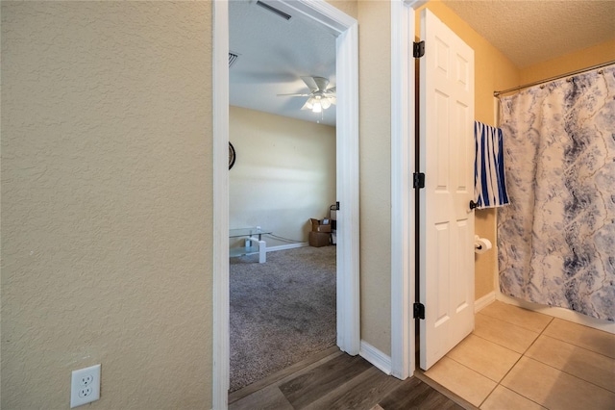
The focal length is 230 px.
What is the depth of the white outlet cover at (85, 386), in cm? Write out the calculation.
Edge pixels: (99, 364), (70, 408)
Actual span ≈ 17.5 cm
Span in the image = sqrt((99 - 70)^2 + (408 - 364)^2) = 53 px
Depth = focal length * actual span / span in the image = 230 * 17.5 / 53 = 75.9 cm
